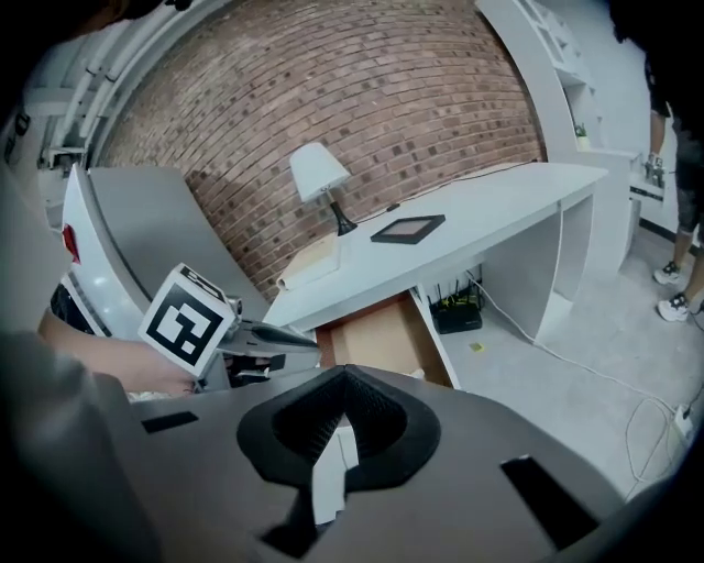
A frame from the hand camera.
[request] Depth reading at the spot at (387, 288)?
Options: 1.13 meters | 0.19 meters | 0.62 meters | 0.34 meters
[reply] 0.34 meters
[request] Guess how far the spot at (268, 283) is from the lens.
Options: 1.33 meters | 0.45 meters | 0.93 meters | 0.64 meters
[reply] 0.93 meters
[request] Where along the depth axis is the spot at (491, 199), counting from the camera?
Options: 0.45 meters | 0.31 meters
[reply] 0.31 meters
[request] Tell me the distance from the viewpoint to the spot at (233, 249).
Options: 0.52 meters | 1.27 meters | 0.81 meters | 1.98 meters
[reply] 0.81 meters
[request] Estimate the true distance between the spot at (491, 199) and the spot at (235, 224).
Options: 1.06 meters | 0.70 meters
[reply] 1.06 meters
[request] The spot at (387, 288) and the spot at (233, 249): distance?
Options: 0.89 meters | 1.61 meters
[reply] 0.89 meters
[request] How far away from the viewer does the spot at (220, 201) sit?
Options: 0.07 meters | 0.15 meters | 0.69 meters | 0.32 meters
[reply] 0.69 meters
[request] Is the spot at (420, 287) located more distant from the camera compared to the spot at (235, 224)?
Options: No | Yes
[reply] No
